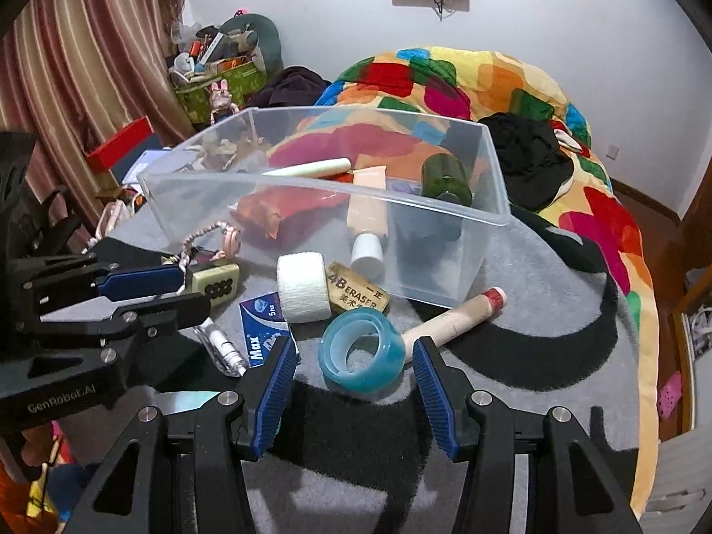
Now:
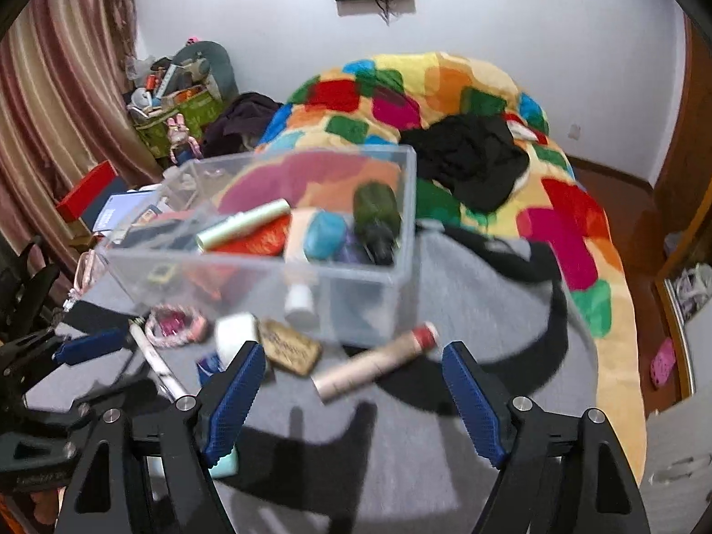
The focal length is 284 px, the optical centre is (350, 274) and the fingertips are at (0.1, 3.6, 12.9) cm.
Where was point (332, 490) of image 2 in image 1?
[391, 460]
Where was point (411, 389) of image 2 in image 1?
[482, 354]
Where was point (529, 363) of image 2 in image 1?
[585, 344]
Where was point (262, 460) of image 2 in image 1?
[314, 420]
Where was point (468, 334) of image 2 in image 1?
[531, 308]
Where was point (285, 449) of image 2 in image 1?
[342, 410]
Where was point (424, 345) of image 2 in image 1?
[495, 311]
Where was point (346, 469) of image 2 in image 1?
[408, 437]
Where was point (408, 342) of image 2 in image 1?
[481, 304]
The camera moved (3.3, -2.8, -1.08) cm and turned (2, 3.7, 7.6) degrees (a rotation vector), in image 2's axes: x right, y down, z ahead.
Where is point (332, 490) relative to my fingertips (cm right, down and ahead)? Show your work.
In image 1: (391, 460)
Lens distortion: too large to triangulate
Estimated depth ≈ 11.7 cm
Right of the camera ≈ -1.0 cm
Down from the camera ≈ 11.4 cm
Offset = (right, down, depth) - fingertips = (-1.0, 11.4, 11.7) - (0.1, 3.6, 12.9) = (-1.1, 7.8, -1.2) cm
Between the fingers? no
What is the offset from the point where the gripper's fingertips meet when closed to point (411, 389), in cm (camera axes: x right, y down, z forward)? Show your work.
In image 1: (482, 354)
Lens distortion: too large to triangulate
Estimated depth ≈ 15.7 cm
Right of the camera ≈ 3.6 cm
Down from the camera ≈ 6.8 cm
Offset = (right, down, depth) - fingertips = (3.6, 6.8, 15.7) - (0.1, 3.6, 12.9) = (3.5, 3.2, 2.8) cm
Between the fingers? no
